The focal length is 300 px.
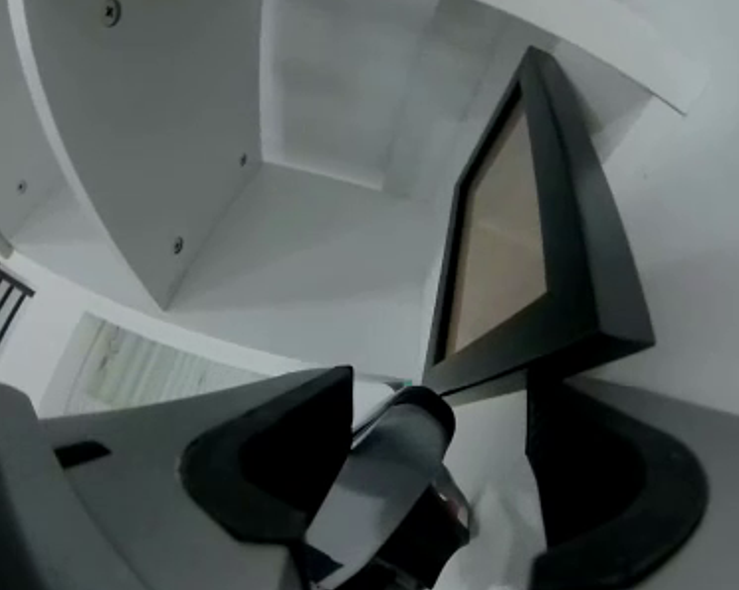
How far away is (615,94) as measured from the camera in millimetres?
67

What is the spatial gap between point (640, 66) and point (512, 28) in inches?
7.96

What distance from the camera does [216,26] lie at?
172mm

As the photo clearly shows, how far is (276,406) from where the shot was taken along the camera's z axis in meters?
0.070

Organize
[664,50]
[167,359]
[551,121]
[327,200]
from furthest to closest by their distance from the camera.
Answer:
[167,359], [327,200], [551,121], [664,50]

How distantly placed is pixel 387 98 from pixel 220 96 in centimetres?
17.5

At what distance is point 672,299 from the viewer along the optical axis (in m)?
0.062

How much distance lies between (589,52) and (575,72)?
5.6 cm

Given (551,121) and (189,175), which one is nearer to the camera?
(551,121)

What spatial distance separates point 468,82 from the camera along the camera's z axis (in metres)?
0.240

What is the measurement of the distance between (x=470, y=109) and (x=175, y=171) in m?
0.281

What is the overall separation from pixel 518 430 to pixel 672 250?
0.109 meters

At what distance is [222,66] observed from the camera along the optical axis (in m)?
0.209

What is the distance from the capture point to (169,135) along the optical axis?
0.188m

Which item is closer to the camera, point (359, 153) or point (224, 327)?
point (224, 327)

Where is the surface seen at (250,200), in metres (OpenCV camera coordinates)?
(-0.143, -0.105, 0.338)

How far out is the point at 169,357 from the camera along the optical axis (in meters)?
3.213

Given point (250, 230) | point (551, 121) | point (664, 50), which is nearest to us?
point (664, 50)

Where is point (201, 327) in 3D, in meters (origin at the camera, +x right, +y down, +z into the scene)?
(-0.150, 0.033, 0.265)

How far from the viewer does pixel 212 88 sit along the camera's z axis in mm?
211

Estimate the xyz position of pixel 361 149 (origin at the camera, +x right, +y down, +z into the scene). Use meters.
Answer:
(-0.015, -0.184, 0.355)

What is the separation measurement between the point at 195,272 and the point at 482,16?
0.365m

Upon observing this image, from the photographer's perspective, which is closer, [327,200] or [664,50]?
[664,50]
